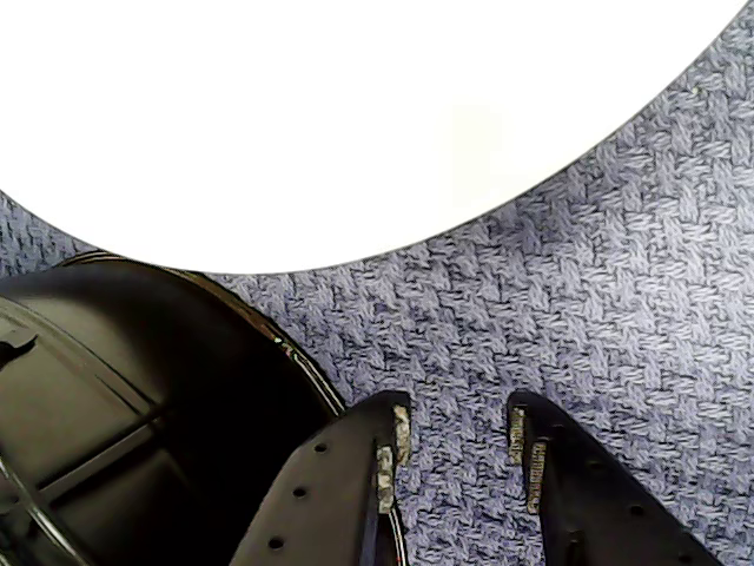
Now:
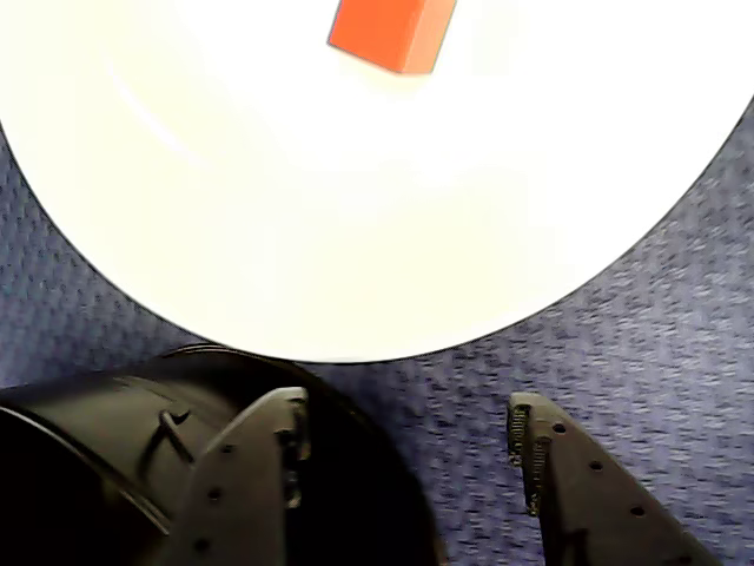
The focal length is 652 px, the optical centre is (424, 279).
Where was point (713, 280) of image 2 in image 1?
out of view
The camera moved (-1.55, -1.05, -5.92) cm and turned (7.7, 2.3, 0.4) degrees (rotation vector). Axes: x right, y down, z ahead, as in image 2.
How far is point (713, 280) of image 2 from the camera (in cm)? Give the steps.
In image 1: out of view, so can't triangulate
Estimated depth ≈ 16.5 cm
